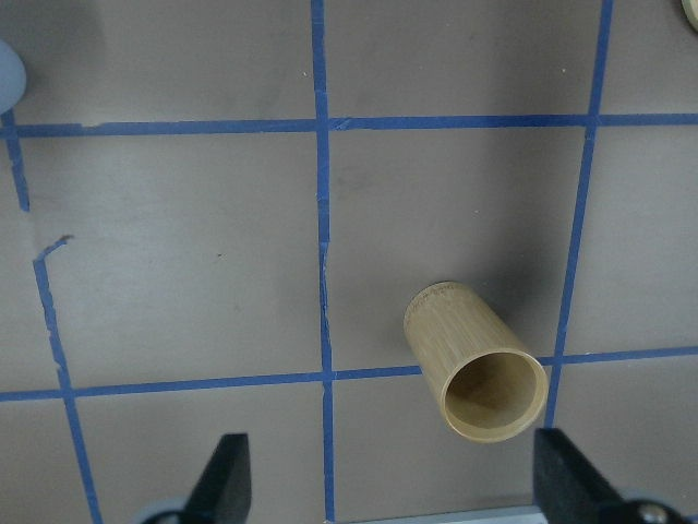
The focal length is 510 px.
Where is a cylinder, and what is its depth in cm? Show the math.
Position in the image: (488, 386)
Opposite edges: (412, 300), (524, 429)
Apparent size = sqrt((524 - 412)^2 + (429 - 300)^2) = 171 px
Real size: about 14.6 cm
Distance from the camera = focal length * real size / apparent size = 510 * 14.6 / 171 = 43.5 cm
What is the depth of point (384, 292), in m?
0.477
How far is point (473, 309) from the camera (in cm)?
42.5
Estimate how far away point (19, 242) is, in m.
0.425
